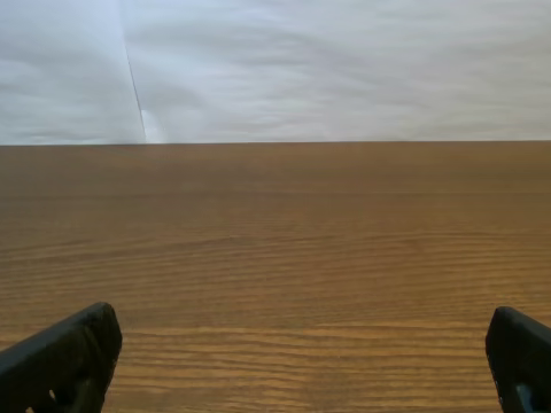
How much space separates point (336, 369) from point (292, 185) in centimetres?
28.1

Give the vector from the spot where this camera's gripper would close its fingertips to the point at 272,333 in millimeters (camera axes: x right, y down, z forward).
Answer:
(-9, 72, 206)

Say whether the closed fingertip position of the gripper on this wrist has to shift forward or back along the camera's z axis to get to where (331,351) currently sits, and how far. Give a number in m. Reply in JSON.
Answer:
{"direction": "forward", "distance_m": 0.188}

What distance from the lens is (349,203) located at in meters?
0.47

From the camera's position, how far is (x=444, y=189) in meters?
0.49

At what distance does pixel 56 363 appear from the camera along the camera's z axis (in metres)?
0.08

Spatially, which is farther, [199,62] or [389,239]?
[199,62]

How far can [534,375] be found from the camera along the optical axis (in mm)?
75

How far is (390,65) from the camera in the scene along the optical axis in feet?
1.84

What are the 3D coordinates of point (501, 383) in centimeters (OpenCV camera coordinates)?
(5.6, 4.4, 8.8)

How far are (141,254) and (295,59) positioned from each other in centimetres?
35.7

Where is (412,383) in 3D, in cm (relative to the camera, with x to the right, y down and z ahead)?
(9.8, 12.7, 26.0)

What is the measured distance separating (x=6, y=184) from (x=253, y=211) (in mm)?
352

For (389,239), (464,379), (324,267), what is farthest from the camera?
(389,239)

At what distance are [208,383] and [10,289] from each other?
0.730 ft

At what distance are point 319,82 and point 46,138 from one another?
459 mm

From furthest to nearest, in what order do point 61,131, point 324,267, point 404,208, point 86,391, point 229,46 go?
point 61,131 → point 229,46 → point 404,208 → point 324,267 → point 86,391

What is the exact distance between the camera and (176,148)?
0.62 meters

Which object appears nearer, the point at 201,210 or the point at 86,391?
the point at 86,391

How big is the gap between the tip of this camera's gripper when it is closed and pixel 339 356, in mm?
206

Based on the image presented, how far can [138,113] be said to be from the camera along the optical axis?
2.025ft

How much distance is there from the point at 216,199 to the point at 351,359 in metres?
0.28

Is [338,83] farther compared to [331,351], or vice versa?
[338,83]

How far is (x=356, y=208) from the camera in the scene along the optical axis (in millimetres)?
459

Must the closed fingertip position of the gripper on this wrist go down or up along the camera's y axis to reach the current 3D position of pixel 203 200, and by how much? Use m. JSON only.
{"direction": "up", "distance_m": 0.040}

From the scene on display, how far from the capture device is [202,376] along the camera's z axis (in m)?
0.27

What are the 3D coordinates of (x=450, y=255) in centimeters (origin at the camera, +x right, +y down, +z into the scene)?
(18.3, 5.1, 37.9)
